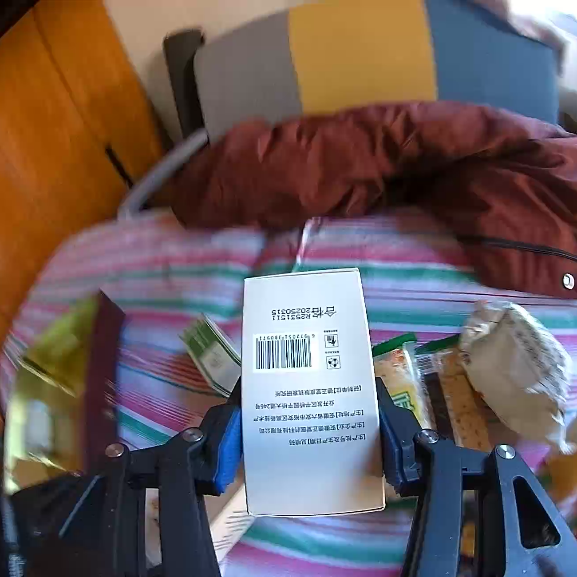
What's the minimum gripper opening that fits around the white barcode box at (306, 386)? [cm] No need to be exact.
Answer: Around 5 centimeters.
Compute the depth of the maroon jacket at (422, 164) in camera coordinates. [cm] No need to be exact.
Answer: Around 23 centimeters.
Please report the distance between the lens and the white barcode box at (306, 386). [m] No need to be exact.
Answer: Around 0.09 meters.
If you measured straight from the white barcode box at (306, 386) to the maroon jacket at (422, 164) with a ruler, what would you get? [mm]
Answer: Around 245 millimeters.
